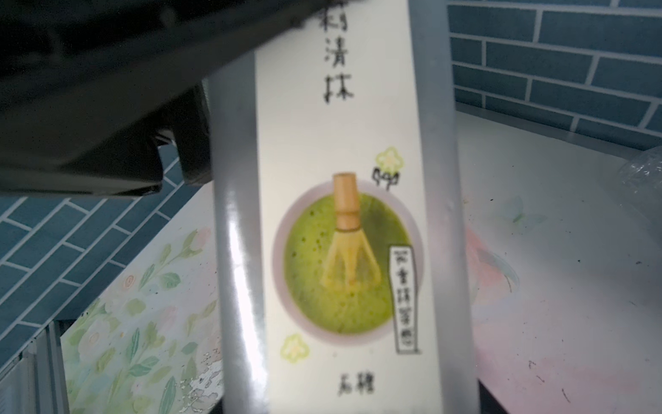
Which is nearer in depth, the point at 631,129 or the point at 124,410?
point at 631,129
How far would I have to move to get from the point at 124,410 to the point at 117,275 in a straight line in cm? Round it.
30
Answer this for the image: the point at 615,374 closer to the camera than the point at 495,170? Answer yes or no.
yes
